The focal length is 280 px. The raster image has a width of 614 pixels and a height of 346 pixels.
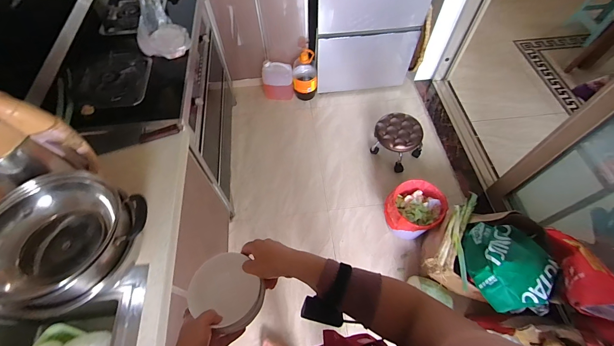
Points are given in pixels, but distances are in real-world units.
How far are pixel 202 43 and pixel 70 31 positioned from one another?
48.3 centimetres

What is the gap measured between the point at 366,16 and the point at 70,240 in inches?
89.23

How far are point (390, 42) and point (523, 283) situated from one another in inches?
65.64

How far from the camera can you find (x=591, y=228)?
115.7 cm

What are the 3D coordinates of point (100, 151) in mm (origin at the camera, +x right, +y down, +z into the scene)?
(-674, -72, 932)

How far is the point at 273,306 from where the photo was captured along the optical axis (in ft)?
4.312

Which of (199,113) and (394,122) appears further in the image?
(394,122)

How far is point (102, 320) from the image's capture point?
75.9cm

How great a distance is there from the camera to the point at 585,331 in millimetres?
923

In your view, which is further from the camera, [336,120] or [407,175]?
[336,120]

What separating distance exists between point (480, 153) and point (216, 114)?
148.8 centimetres

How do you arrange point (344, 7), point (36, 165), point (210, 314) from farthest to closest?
point (344, 7)
point (36, 165)
point (210, 314)

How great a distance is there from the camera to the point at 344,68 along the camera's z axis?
2061 millimetres

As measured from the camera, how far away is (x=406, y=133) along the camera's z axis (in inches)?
62.33

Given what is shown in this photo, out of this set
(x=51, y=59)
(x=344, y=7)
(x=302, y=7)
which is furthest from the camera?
(x=344, y=7)

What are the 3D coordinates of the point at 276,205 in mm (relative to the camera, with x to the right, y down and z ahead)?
(-170, 182, 1586)

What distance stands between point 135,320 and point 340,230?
41.16 inches

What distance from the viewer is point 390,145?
1.568 m

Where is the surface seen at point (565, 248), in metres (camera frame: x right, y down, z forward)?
(0.958, 0.278, 1.056)

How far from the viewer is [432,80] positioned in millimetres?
1947

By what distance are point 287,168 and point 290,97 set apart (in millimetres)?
519

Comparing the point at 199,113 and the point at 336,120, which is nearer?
the point at 199,113

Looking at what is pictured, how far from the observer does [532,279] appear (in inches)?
39.47
